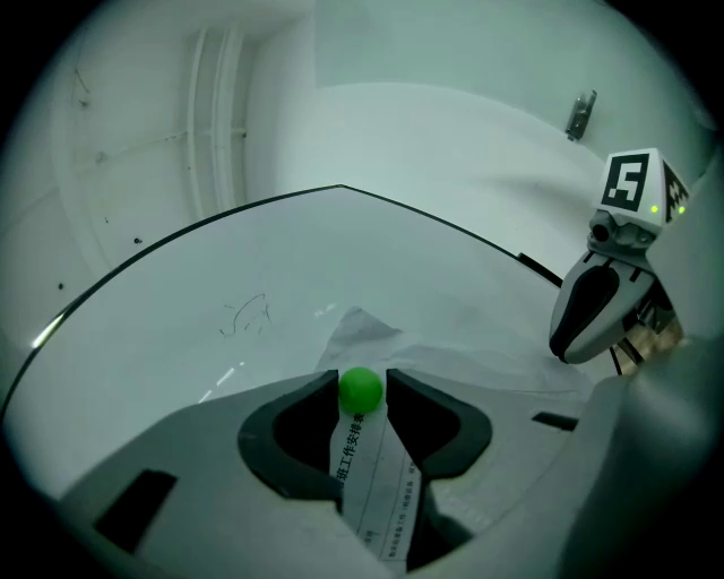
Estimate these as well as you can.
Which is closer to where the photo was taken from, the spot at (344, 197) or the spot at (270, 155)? The spot at (344, 197)
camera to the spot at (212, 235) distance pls 8.2 in
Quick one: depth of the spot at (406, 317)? 6.2 in
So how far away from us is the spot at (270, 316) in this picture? 5.3 in
